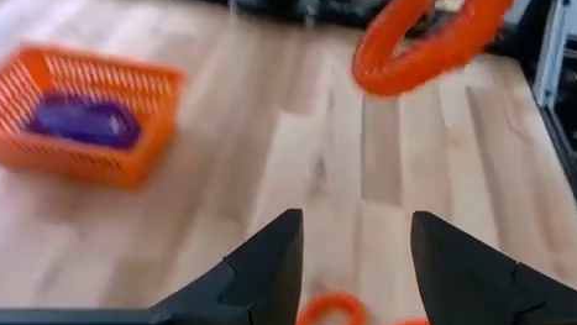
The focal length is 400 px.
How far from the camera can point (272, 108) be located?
1.469 feet

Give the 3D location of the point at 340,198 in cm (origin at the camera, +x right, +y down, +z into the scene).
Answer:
(4.9, 3.3, 36.9)

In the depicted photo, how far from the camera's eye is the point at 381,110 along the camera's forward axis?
461mm

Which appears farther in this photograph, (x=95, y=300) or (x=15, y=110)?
(x=15, y=110)

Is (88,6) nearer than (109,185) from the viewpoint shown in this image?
No

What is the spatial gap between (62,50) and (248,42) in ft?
0.72

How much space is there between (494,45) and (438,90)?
156mm

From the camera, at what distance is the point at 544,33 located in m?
0.51

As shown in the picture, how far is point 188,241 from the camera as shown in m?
0.33

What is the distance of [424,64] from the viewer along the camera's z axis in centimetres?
10.5

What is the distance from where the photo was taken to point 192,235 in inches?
13.13

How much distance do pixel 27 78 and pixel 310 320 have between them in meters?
0.34

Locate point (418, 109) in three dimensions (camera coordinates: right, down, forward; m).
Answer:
(0.157, -0.064, 0.469)

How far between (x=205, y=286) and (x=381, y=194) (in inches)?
12.89

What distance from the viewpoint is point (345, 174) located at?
390 millimetres

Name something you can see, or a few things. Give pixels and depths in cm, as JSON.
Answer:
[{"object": "orange basket", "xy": [68, 121], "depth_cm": 34.9}]

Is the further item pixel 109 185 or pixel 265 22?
pixel 265 22

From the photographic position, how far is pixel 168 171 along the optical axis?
377mm
